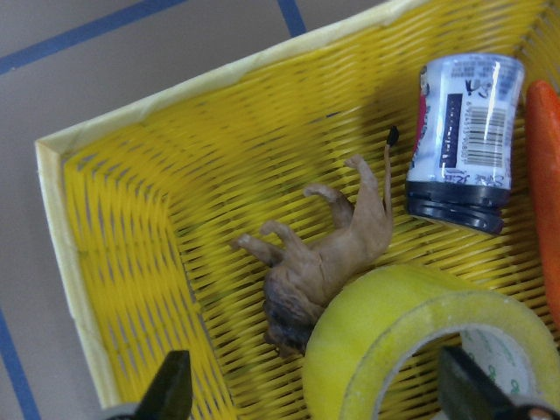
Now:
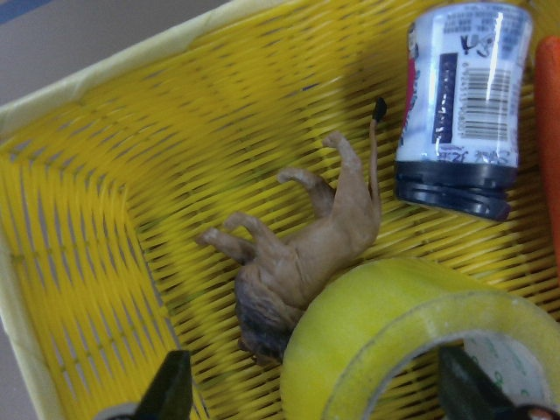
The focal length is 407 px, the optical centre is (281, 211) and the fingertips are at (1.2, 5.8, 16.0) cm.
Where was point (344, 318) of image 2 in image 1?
[363, 313]
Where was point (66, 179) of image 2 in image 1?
[121, 188]
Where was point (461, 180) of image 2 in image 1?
[463, 199]
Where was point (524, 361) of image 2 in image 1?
[514, 354]
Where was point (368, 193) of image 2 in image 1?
[383, 208]
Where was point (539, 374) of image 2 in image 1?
[526, 365]
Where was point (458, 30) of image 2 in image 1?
[463, 75]
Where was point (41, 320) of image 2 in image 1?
[101, 309]
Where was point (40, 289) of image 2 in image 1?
[100, 282]
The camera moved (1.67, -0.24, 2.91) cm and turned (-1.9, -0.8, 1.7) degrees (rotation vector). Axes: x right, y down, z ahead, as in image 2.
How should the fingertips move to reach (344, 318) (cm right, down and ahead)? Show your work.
In image 1: (363, 313)
Lens distortion: small
Corrected for the turn = (363, 313) rotated by (1.9, 0.8, -1.7) degrees = (371, 297)
Parallax in x = 371 - 344 = 27 px
Pixels from centre = 371 - 281 = 90 px
Depth = (focal length * move right - pixels from centre * move ahead) / parallax = (407 * 1.67 - 90 * 2.91) / 27 = (679.69 - 261.9) / 27 = 417.79 / 27 = 15.5 cm
Right of the camera = (x - centre x) * depth / focal length = (344 - 281) * 15.5 / 407 = 2.4 cm
Down from the camera = (y - centre y) * depth / focal length = (318 - 211) * 15.5 / 407 = 4.1 cm
Offset = (right, down, depth) - fingertips = (2.4, 4.1, 15.5) - (1.2, 5.8, 16.0) = (1.2, -1.7, -0.5) cm
If I closed now, would that point be between the fingertips? maybe
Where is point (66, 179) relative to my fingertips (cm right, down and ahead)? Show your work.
In image 1: (121, 188)
Lens distortion: small
Corrected for the turn = (121, 188) rotated by (1.9, 0.8, -1.7) degrees = (126, 179)
Parallax in x = 126 - 66 = 60 px
Pixels from centre = 126 - 281 = -155 px
Depth = (focal length * move right - pixels from centre * move ahead) / parallax = (407 * 1.67 - (-155) * 2.91) / 60 = (679.69 - (-451.05)) / 60 = 1130.74 / 60 = 18.8 cm
Right of the camera = (x - centre x) * depth / focal length = (66 - 281) * 18.8 / 407 = -9.9 cm
Down from the camera = (y - centre y) * depth / focal length = (179 - 211) * 18.8 / 407 = -1.5 cm
Offset = (right, down, depth) - fingertips = (-9.9, -1.5, 18.8) - (1.2, 5.8, 16.0) = (-11.1, -7.3, 2.8) cm
If I closed now, would that point be between the fingertips? no
